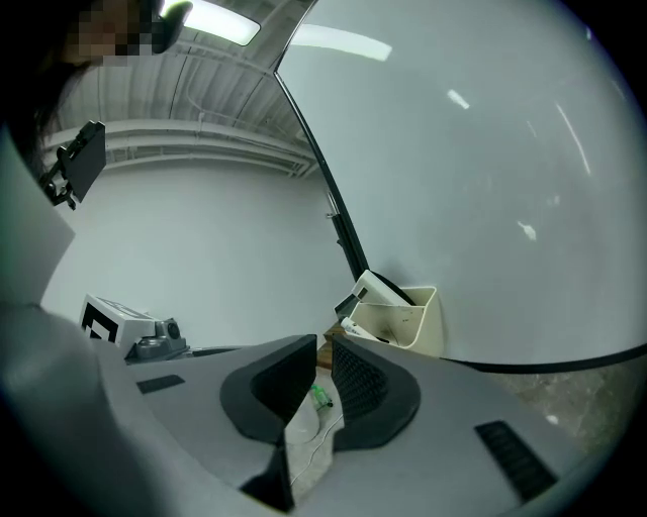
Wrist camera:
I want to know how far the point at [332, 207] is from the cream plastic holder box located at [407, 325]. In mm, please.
about 2818 millimetres

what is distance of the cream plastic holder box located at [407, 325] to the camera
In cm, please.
about 18.3 centimetres

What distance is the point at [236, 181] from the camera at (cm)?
about 151.9 centimetres

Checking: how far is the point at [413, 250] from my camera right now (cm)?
about 20.1 centimetres

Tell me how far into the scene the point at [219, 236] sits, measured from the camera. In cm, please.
about 126.0 centimetres

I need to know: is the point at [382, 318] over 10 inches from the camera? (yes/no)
no

